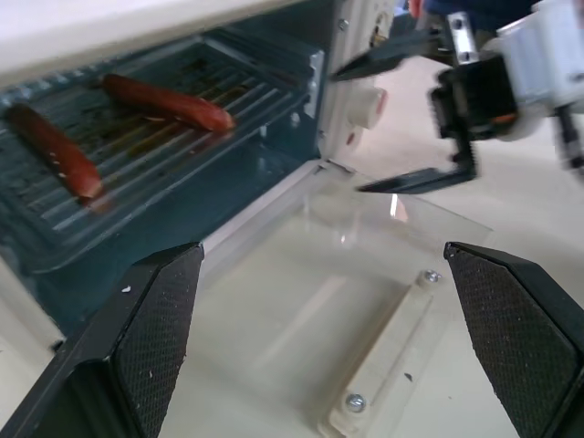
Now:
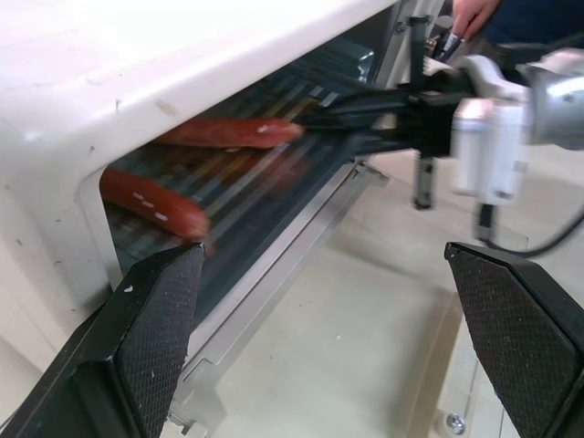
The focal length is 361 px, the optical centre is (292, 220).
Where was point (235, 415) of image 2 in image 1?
hidden
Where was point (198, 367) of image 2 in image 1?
hidden
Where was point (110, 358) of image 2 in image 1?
on the gripper
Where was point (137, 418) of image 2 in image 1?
on the gripper
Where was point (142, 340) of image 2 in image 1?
on the gripper
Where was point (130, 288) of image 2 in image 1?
on the gripper
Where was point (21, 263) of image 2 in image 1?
out of view
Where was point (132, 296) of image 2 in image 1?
on the gripper
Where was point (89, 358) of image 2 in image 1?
on the gripper
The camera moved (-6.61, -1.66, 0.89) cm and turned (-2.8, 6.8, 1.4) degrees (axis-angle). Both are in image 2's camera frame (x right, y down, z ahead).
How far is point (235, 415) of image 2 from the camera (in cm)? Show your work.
Same point in image 1: hidden, so can't triangulate
Estimated depth ≈ 19.4 cm
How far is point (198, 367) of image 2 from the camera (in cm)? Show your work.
Same point in image 1: hidden, so can't triangulate
Estimated depth ≈ 20.3 cm
